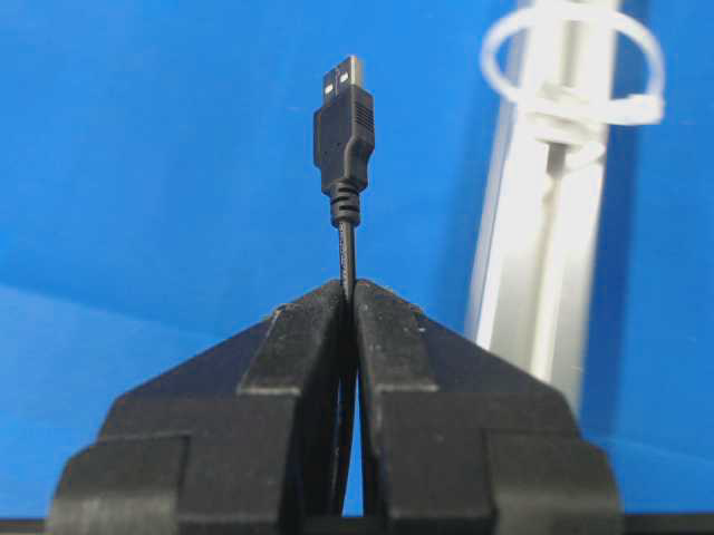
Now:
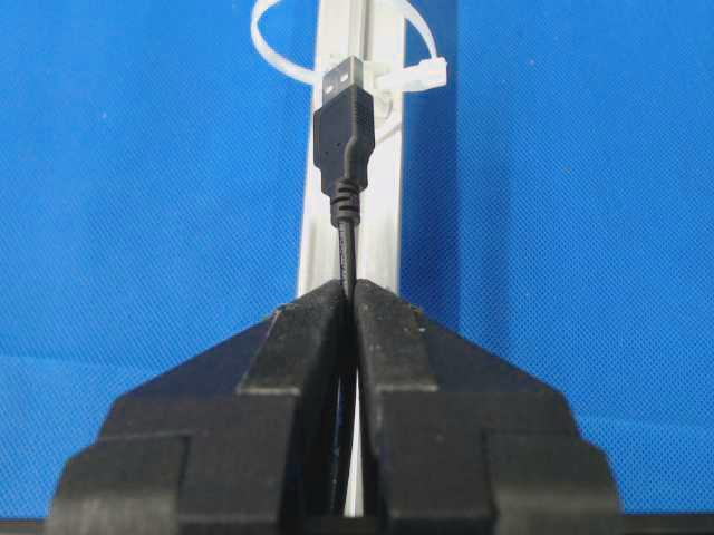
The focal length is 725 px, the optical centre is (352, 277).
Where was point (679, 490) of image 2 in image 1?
out of view
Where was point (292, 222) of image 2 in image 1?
[467, 237]
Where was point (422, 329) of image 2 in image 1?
on the gripper
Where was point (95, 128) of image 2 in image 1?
[281, 120]
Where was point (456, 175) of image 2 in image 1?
[633, 211]
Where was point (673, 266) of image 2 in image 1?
out of view
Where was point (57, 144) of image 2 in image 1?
[244, 131]
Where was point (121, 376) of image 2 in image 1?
hidden
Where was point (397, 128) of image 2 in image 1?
[597, 161]
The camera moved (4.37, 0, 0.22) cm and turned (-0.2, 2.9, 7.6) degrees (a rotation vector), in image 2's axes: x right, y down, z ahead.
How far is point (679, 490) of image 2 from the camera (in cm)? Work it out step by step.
Match in image 1: out of view, so can't triangulate
Depth by eye ≈ 21.7 cm
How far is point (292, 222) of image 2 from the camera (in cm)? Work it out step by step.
Match in image 1: (467, 237)
Lens distortion: small
Without the rotation = (467, 237) rotated by (0.2, -2.9, -7.6) degrees = (423, 222)
Parallax in x = 423 − 292 = 131 px
Pixels from centre = 423 − 352 = 71 px
Depth = (focal length × move right − pixels from centre × move ahead) ÷ parallax = (725 × 4.37 − 71 × 0.22) ÷ 131 = (3168.25 − 15.62) ÷ 131 = 3152.63 ÷ 131 = 24.1 cm
